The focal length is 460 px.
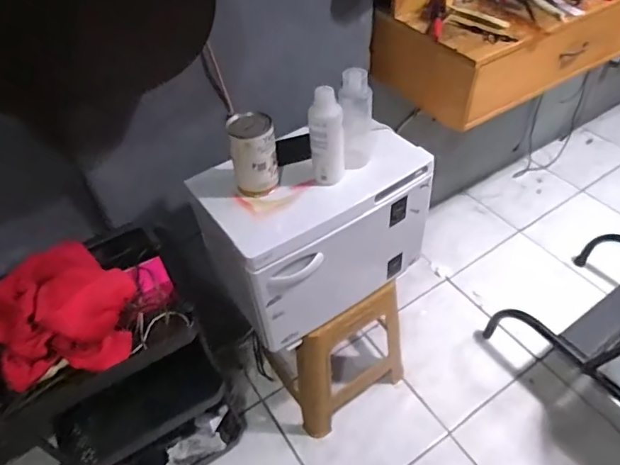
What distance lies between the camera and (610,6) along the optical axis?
112.0 cm

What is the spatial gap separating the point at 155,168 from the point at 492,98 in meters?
0.791

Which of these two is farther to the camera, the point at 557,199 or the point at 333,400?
the point at 557,199

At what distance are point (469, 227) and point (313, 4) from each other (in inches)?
46.24

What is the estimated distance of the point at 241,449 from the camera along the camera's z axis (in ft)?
4.298

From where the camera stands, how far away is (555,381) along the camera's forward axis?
4.527 feet

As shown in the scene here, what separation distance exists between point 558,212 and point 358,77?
4.700ft

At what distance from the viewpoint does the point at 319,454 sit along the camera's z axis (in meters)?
1.315

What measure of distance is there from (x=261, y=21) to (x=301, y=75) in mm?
164

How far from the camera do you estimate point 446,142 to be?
1.681m

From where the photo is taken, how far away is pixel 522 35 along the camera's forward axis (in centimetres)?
101.7

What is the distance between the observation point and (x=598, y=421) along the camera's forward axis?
1384mm

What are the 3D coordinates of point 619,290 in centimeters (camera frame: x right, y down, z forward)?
(94.3, 17.8, 141.4)

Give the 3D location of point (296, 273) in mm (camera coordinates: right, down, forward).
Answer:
(-26, 79, 890)

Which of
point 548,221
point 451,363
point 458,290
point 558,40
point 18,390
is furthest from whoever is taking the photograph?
point 548,221

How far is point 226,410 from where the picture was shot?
1.264 meters

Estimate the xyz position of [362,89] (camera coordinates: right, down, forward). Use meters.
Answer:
(0.097, -0.263, 0.856)

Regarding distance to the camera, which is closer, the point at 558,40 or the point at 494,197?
the point at 558,40

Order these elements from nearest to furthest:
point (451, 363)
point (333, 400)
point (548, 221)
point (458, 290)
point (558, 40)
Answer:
point (558, 40), point (333, 400), point (451, 363), point (458, 290), point (548, 221)

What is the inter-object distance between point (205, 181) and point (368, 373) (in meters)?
0.759

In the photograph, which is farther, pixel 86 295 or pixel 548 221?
pixel 548 221

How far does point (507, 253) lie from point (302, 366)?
3.471 ft

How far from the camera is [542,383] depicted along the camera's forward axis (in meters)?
1.412
